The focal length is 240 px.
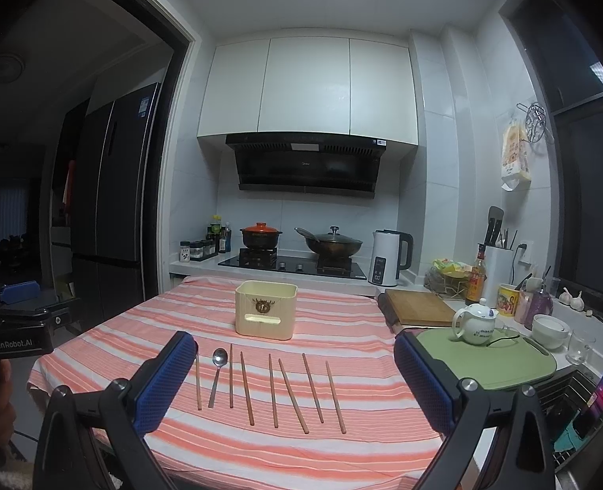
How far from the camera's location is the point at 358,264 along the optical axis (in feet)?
5.128

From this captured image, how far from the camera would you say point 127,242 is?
3.658 feet

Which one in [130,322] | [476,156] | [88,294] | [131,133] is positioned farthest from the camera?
[88,294]

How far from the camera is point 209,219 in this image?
63.96 inches

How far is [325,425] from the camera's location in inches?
12.65

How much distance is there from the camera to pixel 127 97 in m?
1.046

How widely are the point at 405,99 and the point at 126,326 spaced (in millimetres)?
1611

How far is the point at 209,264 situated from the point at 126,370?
0.887m

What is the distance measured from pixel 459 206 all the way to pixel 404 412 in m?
1.051

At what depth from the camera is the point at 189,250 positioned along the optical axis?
49.01 inches

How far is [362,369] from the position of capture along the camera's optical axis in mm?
498

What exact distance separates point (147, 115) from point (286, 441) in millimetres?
1524

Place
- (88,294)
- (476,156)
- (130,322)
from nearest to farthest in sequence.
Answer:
(130,322), (476,156), (88,294)

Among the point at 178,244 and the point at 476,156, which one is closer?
the point at 476,156

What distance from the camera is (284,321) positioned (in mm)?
623

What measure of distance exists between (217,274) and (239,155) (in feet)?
2.640

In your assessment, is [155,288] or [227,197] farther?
[227,197]

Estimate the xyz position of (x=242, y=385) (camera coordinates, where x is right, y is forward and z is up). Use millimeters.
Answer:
(-114, 410, -274)

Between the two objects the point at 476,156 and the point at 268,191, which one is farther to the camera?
the point at 268,191

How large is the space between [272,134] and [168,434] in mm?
1333

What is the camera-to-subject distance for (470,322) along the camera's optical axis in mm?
456

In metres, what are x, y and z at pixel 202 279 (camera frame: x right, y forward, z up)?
(-0.447, 1.037, -0.155)

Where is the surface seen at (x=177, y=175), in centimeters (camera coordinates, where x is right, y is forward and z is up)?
(-66.5, 115.8, 38.6)
